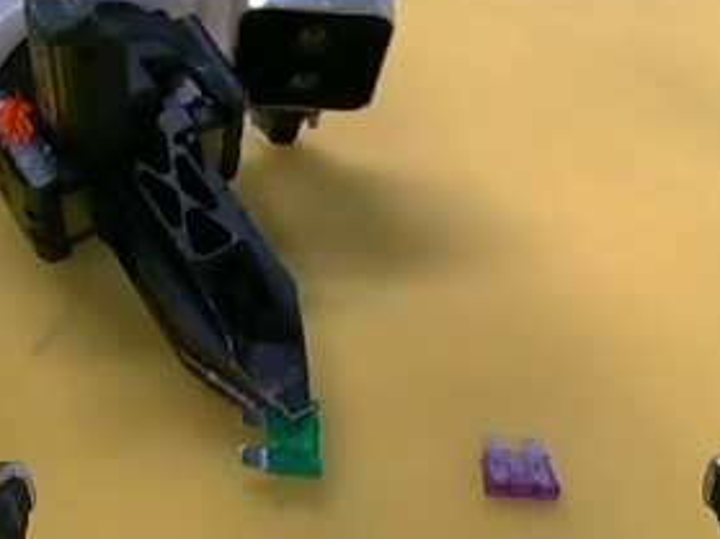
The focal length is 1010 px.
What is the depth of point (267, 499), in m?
0.229
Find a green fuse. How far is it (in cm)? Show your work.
Location: (295, 444)
Edges: (245, 444), (320, 440)
Size in the image = √((320 - 245)² + (444 - 440)²) = 75 px
Physical size ≈ 1.8 cm
Distance = focal length · physical size / size in the image = 1010 · 1.8 / 75 = 24.2 cm
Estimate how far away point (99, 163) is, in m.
0.237
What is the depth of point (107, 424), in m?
0.234
